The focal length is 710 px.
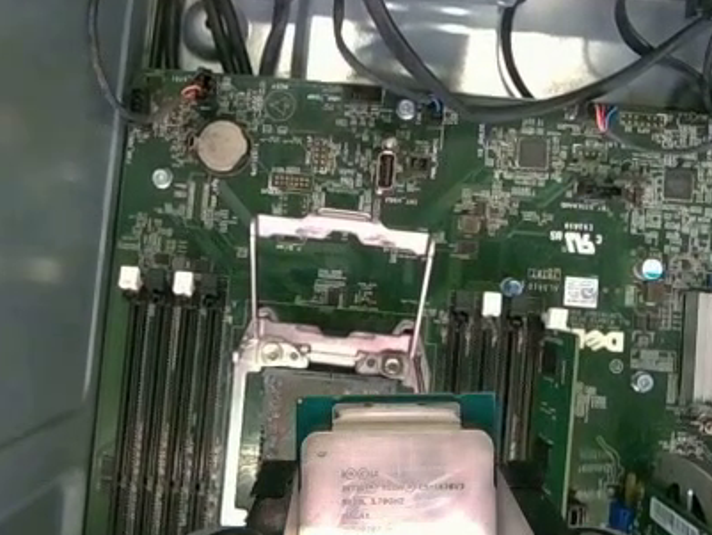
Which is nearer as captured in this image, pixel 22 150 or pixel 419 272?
pixel 22 150

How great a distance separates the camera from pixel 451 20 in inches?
11.41

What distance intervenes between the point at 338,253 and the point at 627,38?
139 mm

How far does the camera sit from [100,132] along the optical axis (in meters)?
0.261

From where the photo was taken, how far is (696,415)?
0.274m

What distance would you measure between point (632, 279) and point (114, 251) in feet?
0.669

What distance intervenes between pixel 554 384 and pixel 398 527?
118 mm

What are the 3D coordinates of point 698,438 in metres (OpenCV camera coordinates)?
(0.132, 0.066, 0.275)

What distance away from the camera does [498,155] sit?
277 mm

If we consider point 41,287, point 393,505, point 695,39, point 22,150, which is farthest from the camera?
point 695,39

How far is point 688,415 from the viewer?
0.900ft

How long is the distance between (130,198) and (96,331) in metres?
0.053

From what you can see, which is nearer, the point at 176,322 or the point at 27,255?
the point at 27,255

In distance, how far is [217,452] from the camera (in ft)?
0.911

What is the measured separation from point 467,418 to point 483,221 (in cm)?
12.7

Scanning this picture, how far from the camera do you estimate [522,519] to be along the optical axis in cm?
13.2

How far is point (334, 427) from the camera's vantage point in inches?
6.26

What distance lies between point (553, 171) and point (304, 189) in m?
0.098

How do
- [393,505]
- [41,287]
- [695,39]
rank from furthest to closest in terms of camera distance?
[695,39]
[41,287]
[393,505]

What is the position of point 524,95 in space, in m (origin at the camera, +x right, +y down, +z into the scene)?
(0.068, -0.069, 0.279)

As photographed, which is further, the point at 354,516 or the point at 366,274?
the point at 366,274

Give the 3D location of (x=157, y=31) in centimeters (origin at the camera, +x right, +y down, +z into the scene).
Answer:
(-8.4, -10.0, 29.2)

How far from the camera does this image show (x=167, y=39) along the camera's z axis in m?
0.292
